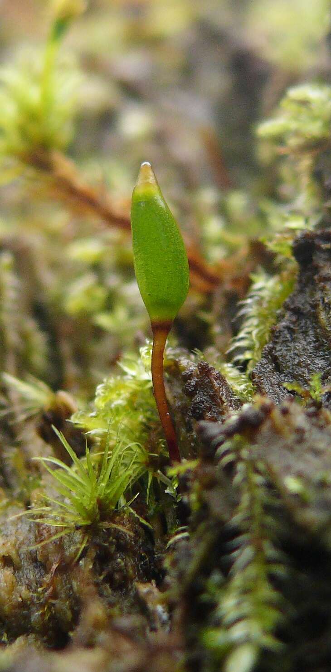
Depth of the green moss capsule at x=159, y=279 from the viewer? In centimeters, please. Somewhere near 3 centimeters.
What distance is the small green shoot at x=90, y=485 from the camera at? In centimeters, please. 3 centimeters or so.
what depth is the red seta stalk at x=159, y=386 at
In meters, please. That's 0.03 meters.
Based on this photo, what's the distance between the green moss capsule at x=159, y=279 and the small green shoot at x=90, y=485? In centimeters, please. It's about 1 centimeter.
